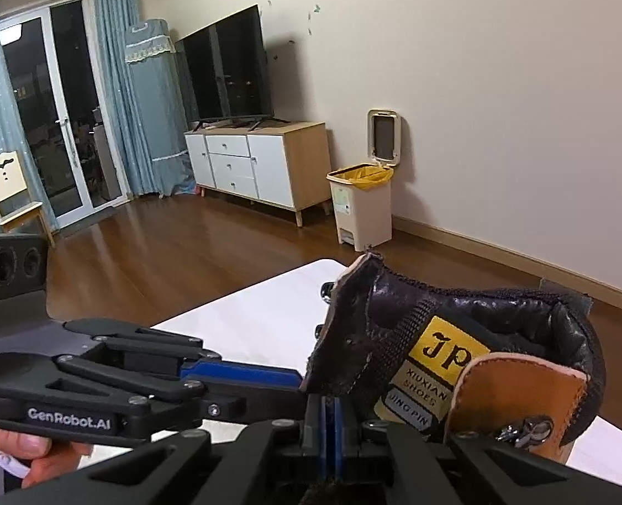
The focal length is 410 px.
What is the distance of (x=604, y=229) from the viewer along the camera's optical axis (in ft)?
4.359

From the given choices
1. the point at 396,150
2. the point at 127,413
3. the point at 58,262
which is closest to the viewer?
the point at 127,413

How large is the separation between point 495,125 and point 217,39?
1887 mm

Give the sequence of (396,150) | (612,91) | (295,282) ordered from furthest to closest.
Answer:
(396,150), (612,91), (295,282)

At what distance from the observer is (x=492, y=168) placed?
1.672 meters

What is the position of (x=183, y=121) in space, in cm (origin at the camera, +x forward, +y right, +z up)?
(315.5, -104.7, 109.5)

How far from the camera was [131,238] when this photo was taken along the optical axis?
8.850ft

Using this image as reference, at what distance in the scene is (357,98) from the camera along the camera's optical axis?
2106 millimetres

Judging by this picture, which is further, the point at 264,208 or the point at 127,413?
the point at 264,208

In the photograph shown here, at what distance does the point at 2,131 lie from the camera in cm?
251.4

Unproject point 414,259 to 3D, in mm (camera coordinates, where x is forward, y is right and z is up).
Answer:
(2001, 511, -28)

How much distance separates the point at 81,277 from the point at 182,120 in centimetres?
154.6

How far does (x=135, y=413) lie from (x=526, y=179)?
5.805 feet

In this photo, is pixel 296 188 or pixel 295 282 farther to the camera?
pixel 296 188

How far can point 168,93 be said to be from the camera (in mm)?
2994

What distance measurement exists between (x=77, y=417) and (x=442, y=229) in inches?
81.76

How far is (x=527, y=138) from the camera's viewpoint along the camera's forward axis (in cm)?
147.7

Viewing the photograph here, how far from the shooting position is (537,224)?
1589 mm

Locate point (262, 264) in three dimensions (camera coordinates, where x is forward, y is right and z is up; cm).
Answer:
(209.3, -24.7, -6.1)

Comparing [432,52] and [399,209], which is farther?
[399,209]

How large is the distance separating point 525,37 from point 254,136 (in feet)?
5.150

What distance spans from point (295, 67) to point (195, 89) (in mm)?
972

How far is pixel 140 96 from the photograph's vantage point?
2.944 metres
